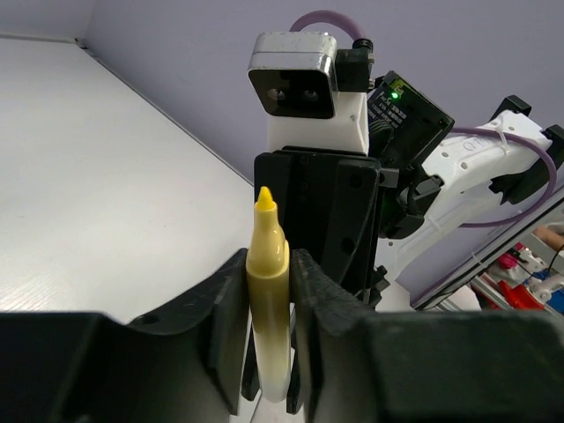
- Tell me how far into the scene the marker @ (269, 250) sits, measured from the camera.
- Around 11.5 centimetres
